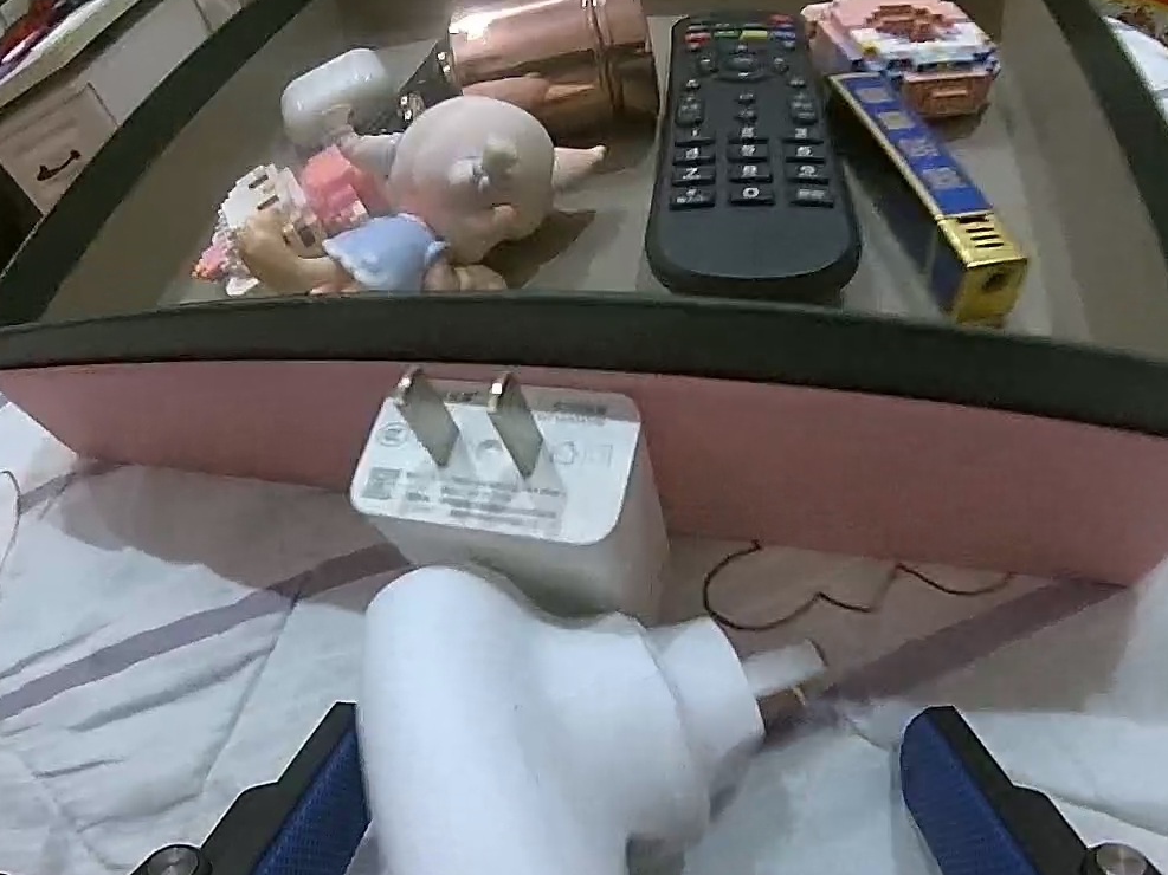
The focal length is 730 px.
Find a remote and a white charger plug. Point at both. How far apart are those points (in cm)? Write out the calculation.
Remote: at (749, 150), depth ≈ 15.1 cm
White charger plug: at (524, 493), depth ≈ 9.4 cm
Gap across the image ≈ 9.1 cm
Depth gap = 15.1 - 9.4 = 5.7 cm
Distance = √(gap across the image² + depth gap²) = √(9.1² + 5.7²) = 10.7 cm
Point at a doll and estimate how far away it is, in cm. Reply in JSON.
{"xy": [465, 174], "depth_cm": 13.6}
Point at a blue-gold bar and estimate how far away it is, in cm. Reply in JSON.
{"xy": [939, 198], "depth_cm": 13.5}
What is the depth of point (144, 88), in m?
0.70
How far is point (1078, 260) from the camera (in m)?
0.14
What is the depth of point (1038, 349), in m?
0.08
